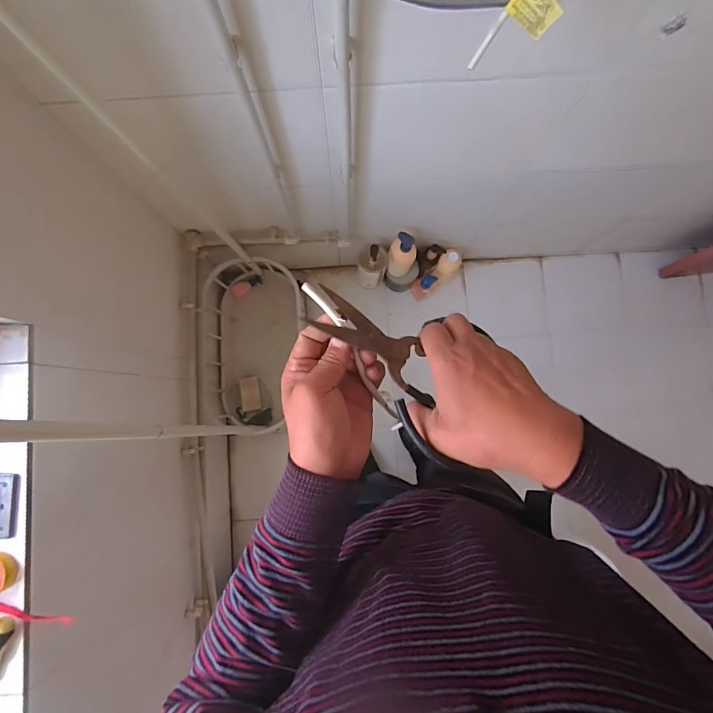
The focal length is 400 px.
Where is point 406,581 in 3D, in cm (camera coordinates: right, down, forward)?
(4.2, 18.9, 33.9)

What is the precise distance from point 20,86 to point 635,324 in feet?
6.311

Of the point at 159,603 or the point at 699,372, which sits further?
the point at 699,372

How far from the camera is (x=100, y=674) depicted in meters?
0.692

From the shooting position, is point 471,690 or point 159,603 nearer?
point 471,690

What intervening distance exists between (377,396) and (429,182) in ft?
2.972

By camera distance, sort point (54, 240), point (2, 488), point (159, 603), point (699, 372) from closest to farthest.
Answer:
point (2, 488) → point (54, 240) → point (159, 603) → point (699, 372)

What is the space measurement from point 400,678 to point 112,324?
820 millimetres

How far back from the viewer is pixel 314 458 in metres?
0.321

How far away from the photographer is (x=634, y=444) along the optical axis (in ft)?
5.094

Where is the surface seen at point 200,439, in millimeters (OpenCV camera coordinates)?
(-435, 231, 1124)

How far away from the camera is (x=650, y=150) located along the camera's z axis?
1.249m

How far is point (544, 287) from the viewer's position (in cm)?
156.4

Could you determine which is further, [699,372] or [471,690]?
[699,372]

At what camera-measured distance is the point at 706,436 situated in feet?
4.663

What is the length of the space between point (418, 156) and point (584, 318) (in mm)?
971

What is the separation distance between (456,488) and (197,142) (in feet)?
2.655

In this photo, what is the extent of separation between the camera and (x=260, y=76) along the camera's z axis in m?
0.620

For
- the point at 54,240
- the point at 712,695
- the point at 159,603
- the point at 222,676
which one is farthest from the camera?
the point at 159,603

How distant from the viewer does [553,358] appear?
160.9 centimetres

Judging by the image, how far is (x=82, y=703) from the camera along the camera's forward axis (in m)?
0.646

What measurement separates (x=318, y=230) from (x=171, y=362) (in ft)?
1.784

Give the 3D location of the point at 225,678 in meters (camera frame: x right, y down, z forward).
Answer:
(-0.106, 0.260, 0.326)
